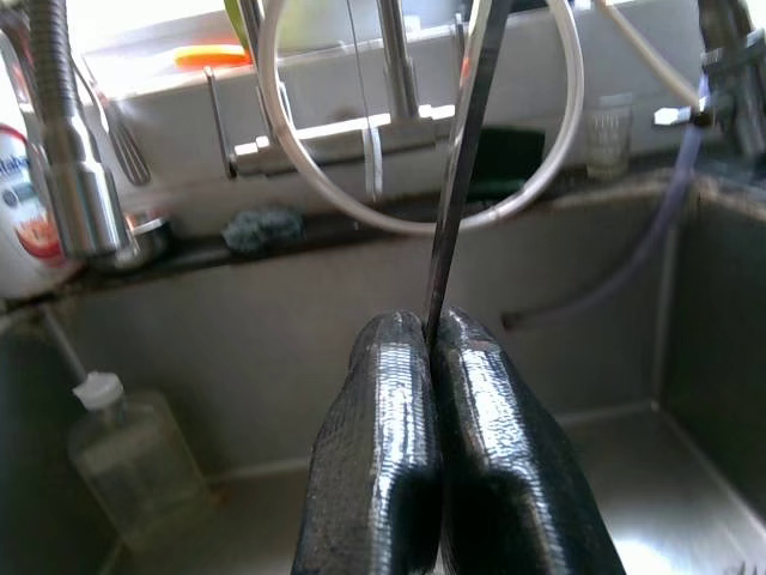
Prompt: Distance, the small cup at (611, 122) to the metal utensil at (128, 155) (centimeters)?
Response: 39.6 cm

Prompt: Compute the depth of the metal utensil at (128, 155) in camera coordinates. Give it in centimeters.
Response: 40.0 cm

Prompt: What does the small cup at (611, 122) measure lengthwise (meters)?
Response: 0.069 m

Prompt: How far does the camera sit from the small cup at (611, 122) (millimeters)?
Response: 372 mm

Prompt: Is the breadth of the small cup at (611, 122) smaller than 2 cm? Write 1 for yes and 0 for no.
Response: 0

